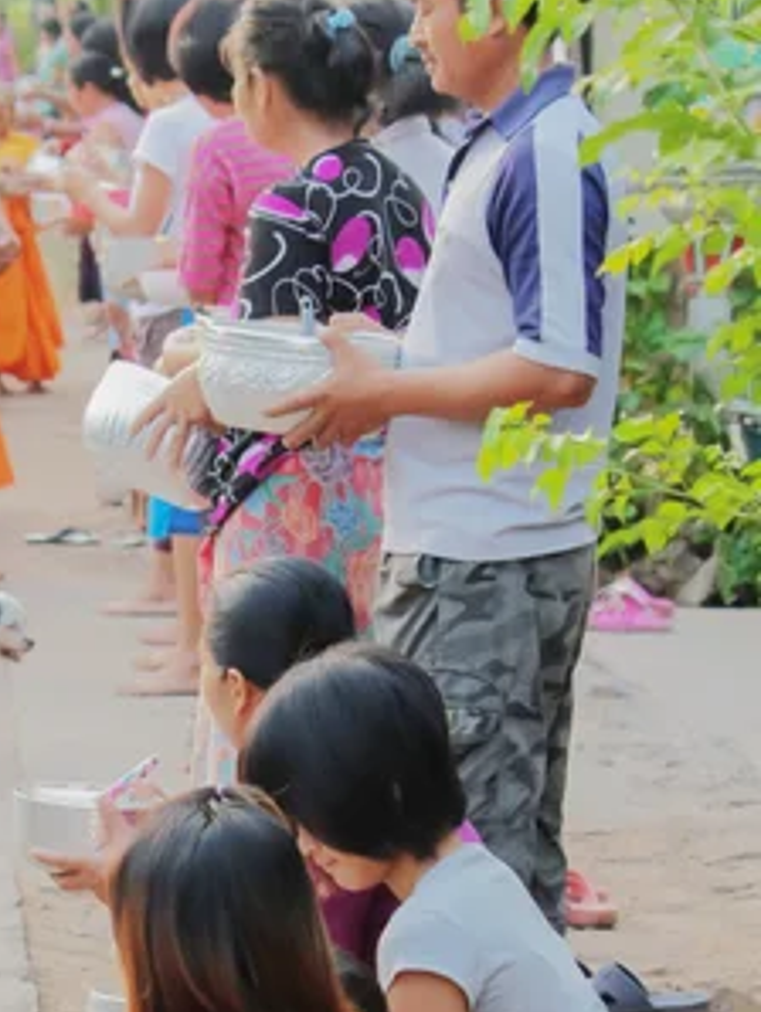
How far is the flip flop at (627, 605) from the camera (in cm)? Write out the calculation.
Edge pixels: (590, 609), (675, 609)
Real size ~ 24.4 cm
Apparent size = 675 - 590 = 85 px
Focal length ~ 5470 px
Depth = focal length * real size / apparent size = 5470 * 24.4 / 85 = 1570.2 cm
